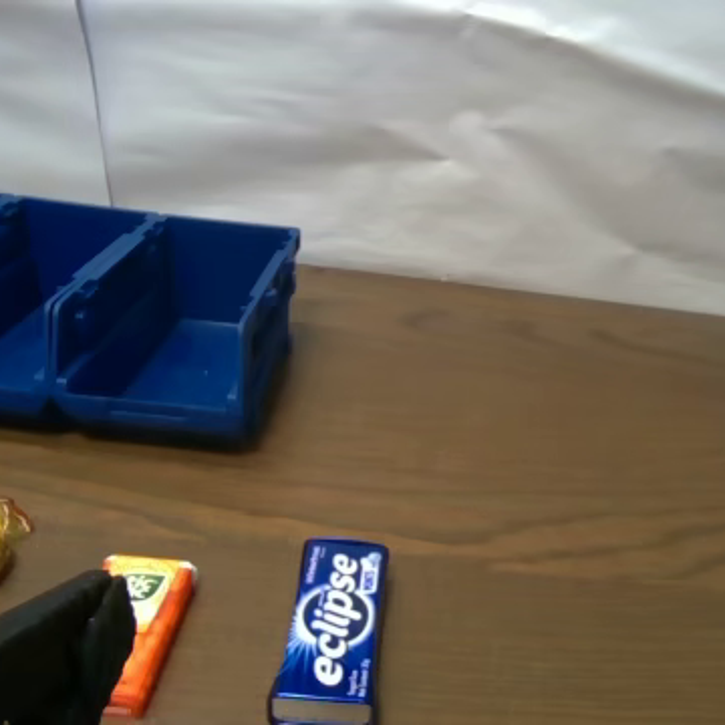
### If I want the fingers aimed exactly at the blue candy pack located at column 325, row 683, how do I shift them without going forward?
To aim the arm at the blue candy pack located at column 325, row 683, jog it 45 mm left and 135 mm down.

### What's the depth of the blue candy pack located at column 325, row 683 in this frame?
The camera is separated from the blue candy pack located at column 325, row 683 by 234 mm.

